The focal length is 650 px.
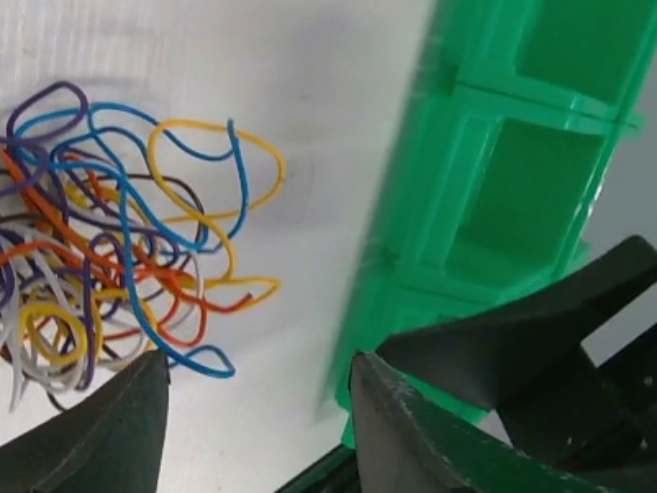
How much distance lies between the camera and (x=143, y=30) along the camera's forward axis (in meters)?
0.206

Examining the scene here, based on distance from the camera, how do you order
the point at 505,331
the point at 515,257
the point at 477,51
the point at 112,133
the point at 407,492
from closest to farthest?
the point at 407,492 → the point at 112,133 → the point at 505,331 → the point at 477,51 → the point at 515,257

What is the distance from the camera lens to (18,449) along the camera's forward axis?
83 mm

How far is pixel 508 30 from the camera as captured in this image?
1.180ft

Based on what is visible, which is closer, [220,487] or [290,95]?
[290,95]

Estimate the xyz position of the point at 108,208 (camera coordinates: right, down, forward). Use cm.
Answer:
(-6.4, -1.1, 18.4)

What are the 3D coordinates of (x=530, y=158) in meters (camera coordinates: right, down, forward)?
(0.153, -0.067, 0.516)

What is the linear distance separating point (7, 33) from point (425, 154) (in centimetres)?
26.2

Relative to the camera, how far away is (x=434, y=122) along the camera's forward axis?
0.383 meters

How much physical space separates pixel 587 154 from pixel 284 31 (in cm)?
30.9

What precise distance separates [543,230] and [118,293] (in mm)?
412

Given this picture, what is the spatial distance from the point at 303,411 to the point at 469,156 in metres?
0.192

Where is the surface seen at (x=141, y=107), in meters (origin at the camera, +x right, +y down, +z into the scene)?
(-0.064, -0.047, 0.216)

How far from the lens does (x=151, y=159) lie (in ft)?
0.718

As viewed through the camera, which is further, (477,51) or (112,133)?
(477,51)

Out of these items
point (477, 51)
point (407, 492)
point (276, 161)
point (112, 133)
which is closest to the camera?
point (407, 492)

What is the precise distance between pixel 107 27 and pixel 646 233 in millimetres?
699

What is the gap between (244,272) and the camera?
0.999 feet

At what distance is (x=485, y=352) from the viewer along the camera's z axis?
0.279 meters

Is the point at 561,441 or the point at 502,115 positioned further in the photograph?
the point at 502,115

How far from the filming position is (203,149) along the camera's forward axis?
0.822ft

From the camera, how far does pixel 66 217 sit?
170 mm

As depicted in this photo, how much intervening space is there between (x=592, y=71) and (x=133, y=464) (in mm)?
471
